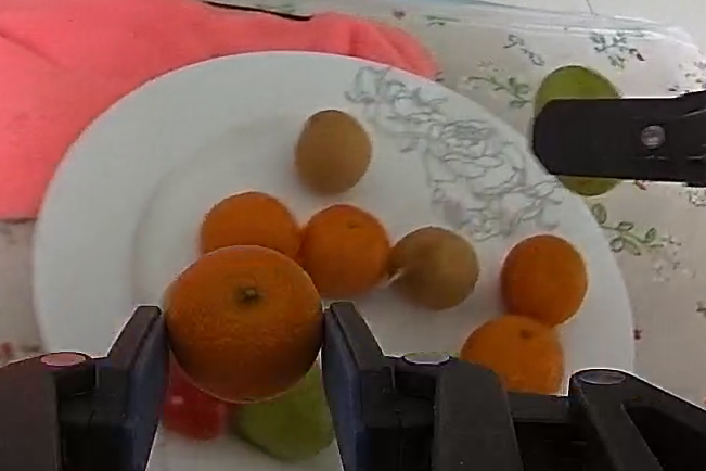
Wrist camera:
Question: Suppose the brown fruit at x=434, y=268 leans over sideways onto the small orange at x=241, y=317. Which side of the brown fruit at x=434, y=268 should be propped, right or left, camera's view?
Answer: left

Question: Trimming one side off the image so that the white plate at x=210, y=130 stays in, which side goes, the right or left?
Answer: right

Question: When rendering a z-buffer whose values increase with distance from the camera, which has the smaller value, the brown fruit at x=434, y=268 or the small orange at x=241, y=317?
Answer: the small orange

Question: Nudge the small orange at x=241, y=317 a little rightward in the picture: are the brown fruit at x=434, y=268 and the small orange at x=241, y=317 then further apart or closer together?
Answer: closer together

